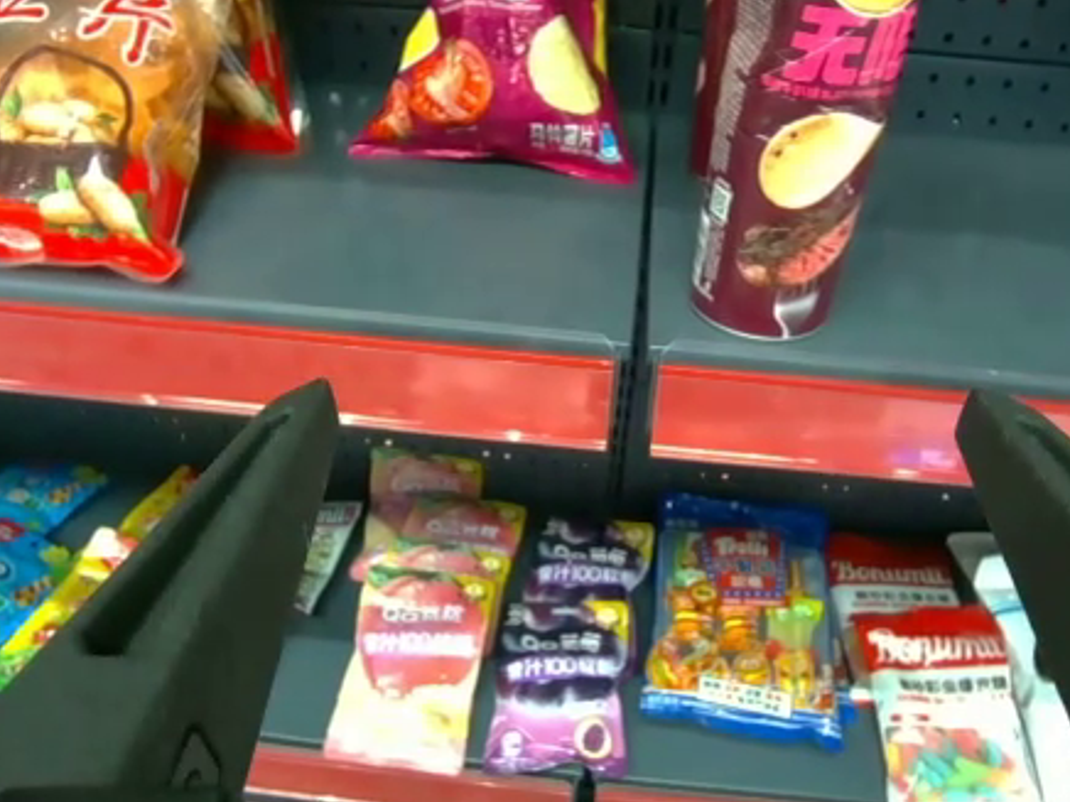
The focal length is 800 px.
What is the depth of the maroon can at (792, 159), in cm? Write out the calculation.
Real size ≈ 6.3 cm
Edge pixels: (709, 147), (869, 171)
Apparent size = √((869 - 709)² + (171 - 147)²) = 162 px
Distance = focal length × real size / apparent size = 800 × 6.3 / 162 = 31.1 cm
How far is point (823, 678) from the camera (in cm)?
65.0
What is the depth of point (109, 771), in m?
0.065
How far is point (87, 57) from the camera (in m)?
0.362
